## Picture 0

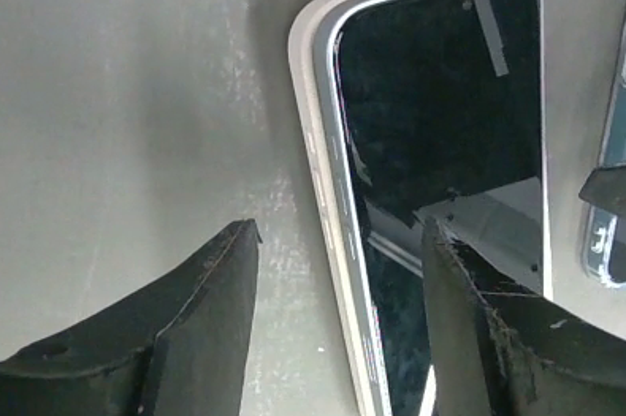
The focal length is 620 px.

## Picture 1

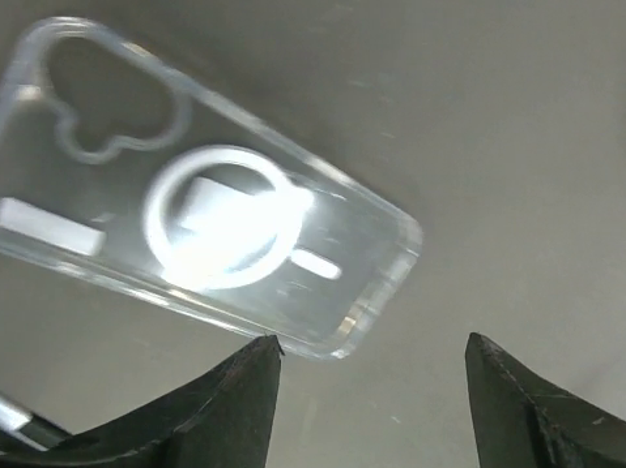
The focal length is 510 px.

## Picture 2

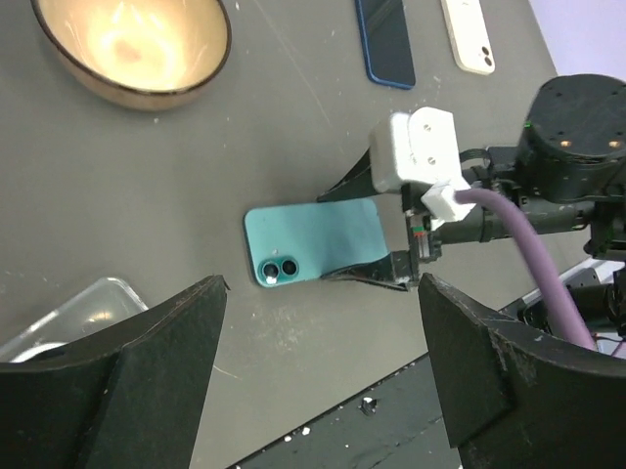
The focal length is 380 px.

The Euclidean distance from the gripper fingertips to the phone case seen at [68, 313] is 8.3 in.
